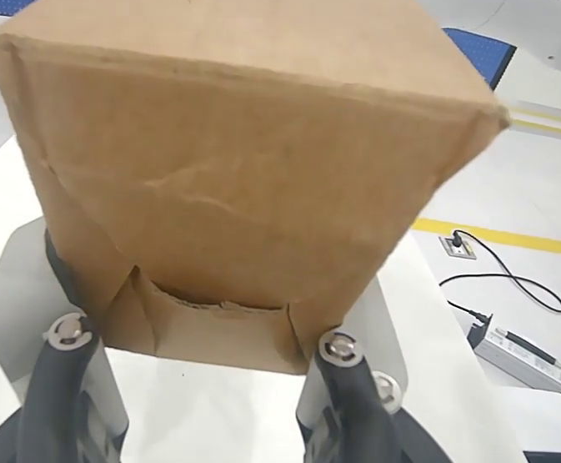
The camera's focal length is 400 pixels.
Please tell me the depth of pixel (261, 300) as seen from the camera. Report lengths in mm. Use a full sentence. Pixel (261, 300) sits 89 mm from the camera.
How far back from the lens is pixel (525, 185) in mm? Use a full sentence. The camera's distance to pixel (525, 185) comes out to 2349 mm.
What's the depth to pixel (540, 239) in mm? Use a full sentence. In this image, the depth of pixel (540, 239) is roughly 1925 mm.
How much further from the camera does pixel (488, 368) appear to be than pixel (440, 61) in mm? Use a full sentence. Subtracting the depth of pixel (440, 61) from that of pixel (488, 368) gives 1167 mm.
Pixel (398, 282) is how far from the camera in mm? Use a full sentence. The depth of pixel (398, 282) is 505 mm.
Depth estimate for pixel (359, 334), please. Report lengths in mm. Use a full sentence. Looking through the camera, pixel (359, 334) is about 102 mm away.
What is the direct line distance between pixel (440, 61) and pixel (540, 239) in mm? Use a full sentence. The direct distance between pixel (440, 61) and pixel (540, 239) works out to 2166 mm.
